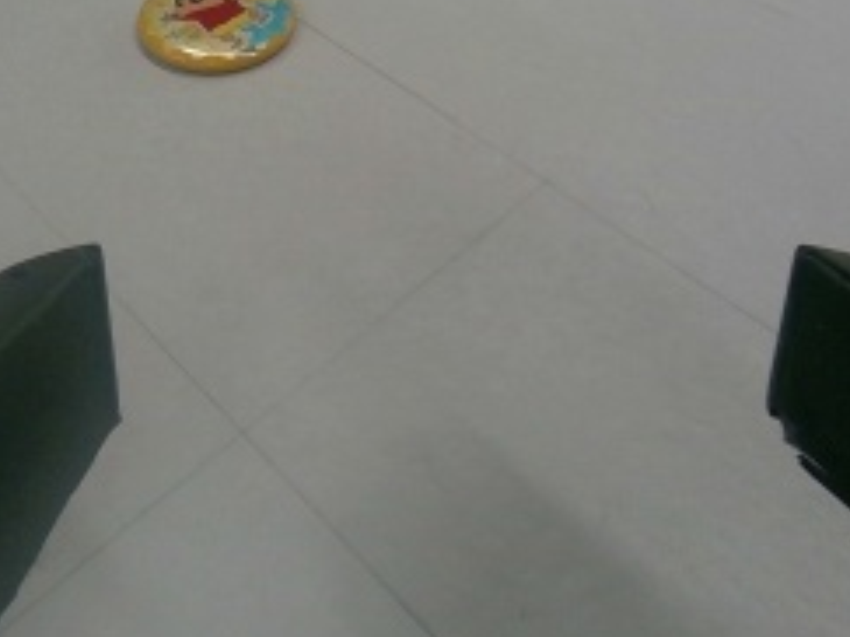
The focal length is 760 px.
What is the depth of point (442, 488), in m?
0.136
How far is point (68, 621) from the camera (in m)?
0.120
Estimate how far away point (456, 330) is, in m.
0.157
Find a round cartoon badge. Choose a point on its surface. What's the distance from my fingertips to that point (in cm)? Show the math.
Where the fingertips would meet: pixel (433, 281), depth ≈ 11.2 cm
Round cartoon badge: pixel (218, 19), depth ≈ 21.0 cm
Ahead = object depth - fingertip depth = 21.0 - 11.2 = 9.8 cm
Right of the fingertips ≈ -5.1 cm
Down from the fingertips ≈ -6.7 cm
Straight-line distance = √(ahead² + right² + down²) = √(9.8² + (-5.1)² + (-6.7)²) = 12.9 cm
